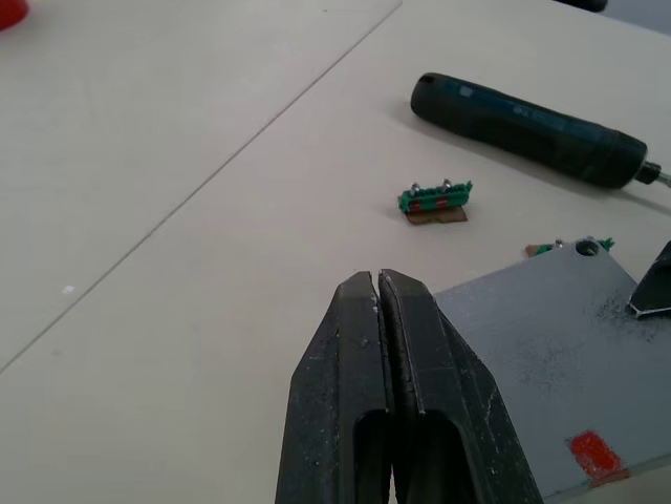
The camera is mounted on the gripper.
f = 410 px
Let me know the depth of the lid located at (556, 348). [cm] Digits only.
=> 13.0
Tell me the distance from the viewpoint to the point at (296, 394). [cm] Digits only.
=> 6.1
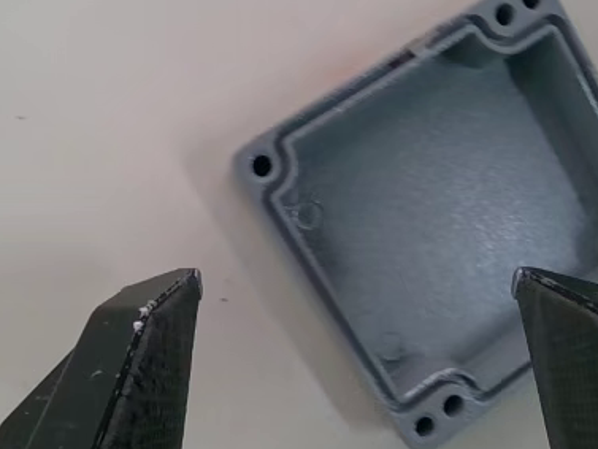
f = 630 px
Let me know the depth of the shallow grey metal lid located at (465, 203). [cm] Digits only.
=> 14.1
Tell me the distance from the viewpoint to the point at (448, 235). [cm] Digits only.
=> 14.0
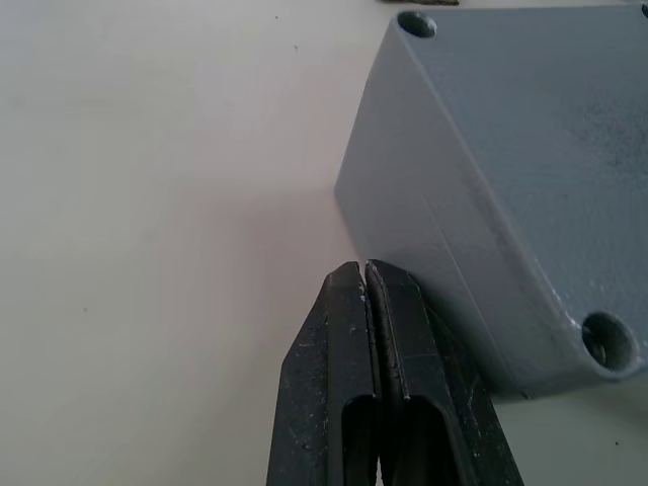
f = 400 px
Let me know the depth of the point at (140, 232). [cm] Digits only.
=> 10.5
Tell me the distance from the viewpoint to the box located at (425, 218). [cm] Digits only.
=> 7.5
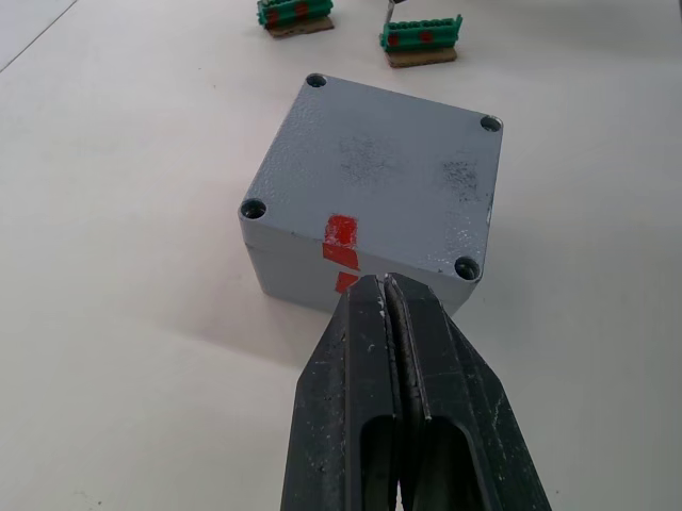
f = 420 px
Let me know the depth of the point at (481, 202). [cm] Digits only.
=> 13.6
Tell me the distance from the viewpoint to the point at (165, 260). [cm] Digits only.
=> 18.0
